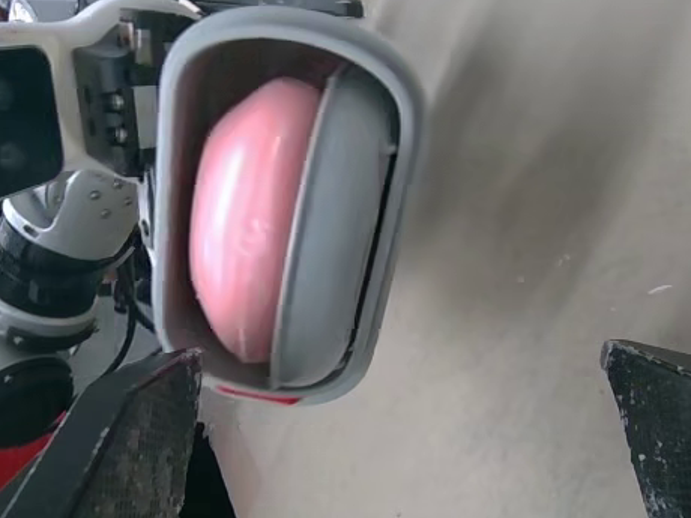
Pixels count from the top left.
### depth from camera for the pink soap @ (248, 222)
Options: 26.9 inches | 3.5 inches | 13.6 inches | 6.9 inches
3.5 inches

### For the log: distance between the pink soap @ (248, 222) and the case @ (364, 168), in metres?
0.019 metres.

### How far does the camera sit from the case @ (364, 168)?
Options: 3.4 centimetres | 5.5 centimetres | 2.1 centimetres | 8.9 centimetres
8.9 centimetres

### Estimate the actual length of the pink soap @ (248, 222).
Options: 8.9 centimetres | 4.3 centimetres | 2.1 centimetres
4.3 centimetres

